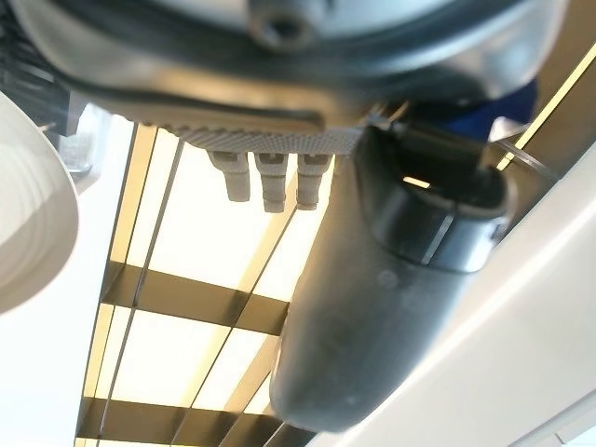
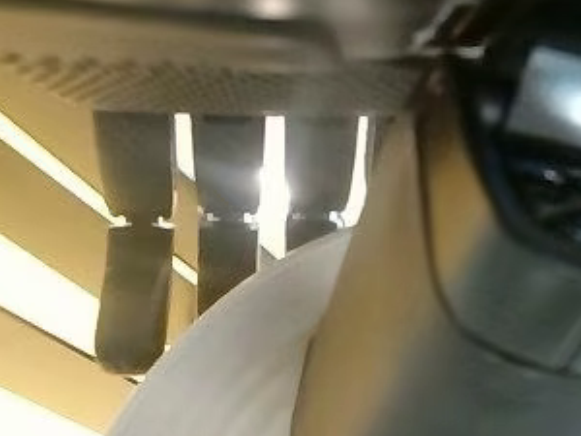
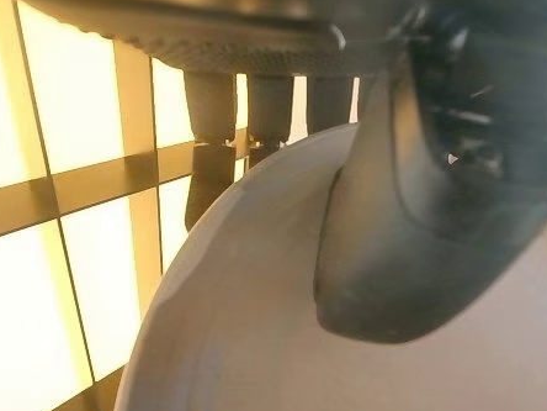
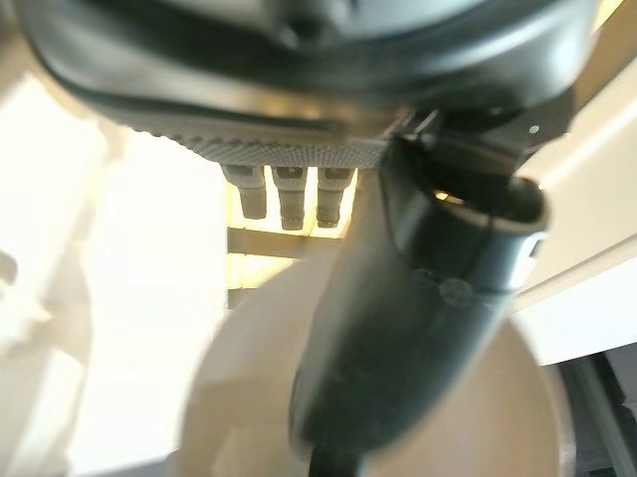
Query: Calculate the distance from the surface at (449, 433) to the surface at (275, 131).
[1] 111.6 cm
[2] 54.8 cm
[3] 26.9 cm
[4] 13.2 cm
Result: 4
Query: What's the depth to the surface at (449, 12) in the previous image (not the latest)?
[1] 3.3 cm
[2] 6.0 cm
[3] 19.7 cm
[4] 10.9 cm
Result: 2
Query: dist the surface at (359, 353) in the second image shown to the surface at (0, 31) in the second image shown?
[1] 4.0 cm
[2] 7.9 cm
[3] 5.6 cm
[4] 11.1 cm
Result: 3
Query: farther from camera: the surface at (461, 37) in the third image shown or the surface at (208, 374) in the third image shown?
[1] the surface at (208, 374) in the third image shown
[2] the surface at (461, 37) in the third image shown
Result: 1
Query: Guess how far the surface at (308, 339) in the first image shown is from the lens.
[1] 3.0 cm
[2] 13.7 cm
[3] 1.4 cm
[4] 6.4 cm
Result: 4
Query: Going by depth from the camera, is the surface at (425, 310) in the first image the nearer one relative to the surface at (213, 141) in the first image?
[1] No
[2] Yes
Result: 2
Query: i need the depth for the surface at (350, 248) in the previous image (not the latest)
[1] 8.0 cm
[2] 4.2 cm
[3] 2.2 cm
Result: 1
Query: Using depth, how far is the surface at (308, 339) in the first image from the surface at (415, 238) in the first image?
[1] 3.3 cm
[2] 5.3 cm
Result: 1
